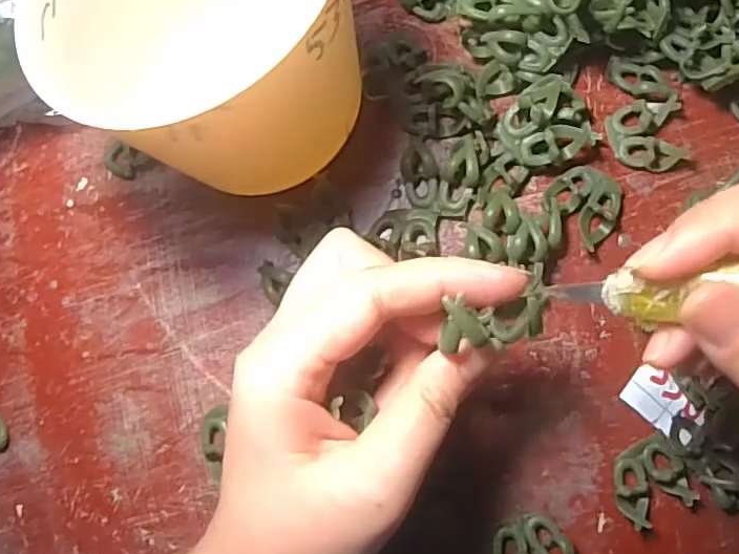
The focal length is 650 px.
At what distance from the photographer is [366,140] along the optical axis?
0.29 metres

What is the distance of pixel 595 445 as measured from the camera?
26.0 cm

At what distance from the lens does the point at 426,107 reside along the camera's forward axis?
0.28 meters

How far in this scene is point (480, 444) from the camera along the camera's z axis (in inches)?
10.55

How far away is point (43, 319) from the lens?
0.977 ft

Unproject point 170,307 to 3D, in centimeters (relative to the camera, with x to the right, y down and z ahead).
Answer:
(-9.2, 1.5, 29.1)

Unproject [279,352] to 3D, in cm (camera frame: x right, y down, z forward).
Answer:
(-2.6, 2.2, 18.4)

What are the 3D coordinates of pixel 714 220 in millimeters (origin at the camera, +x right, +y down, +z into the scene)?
(85, -13, 143)

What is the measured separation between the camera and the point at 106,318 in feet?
0.96

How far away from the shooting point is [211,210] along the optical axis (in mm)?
292

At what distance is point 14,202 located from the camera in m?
0.31

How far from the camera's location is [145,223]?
11.72 inches
